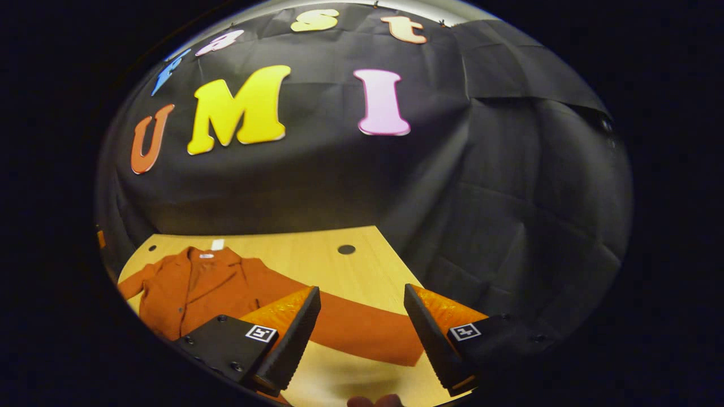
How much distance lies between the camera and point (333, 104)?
0.415m

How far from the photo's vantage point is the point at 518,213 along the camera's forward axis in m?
0.402

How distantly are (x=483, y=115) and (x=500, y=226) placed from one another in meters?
0.407

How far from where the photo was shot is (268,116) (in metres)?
0.372

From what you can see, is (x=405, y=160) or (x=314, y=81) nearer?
(x=314, y=81)

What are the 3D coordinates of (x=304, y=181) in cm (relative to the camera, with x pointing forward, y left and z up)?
(48.2, 16.5, 8.3)

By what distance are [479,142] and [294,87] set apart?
573mm

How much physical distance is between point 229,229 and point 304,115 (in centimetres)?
46.8

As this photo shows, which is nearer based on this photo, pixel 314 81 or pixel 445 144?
pixel 314 81

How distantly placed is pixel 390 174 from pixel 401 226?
208 millimetres

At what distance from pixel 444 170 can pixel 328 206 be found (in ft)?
1.291

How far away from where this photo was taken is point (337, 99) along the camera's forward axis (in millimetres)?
410

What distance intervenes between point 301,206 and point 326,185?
104 mm

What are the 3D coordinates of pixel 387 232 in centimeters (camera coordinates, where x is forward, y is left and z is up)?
(60.3, -8.1, -9.4)

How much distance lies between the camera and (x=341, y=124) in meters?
0.445

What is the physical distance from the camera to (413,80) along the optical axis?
1.321 ft

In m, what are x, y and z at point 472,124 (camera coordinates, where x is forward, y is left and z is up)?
(0.456, -0.357, 0.313)

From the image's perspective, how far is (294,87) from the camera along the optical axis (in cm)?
35.5

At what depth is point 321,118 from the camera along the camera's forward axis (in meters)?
0.426

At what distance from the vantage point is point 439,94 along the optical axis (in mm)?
429
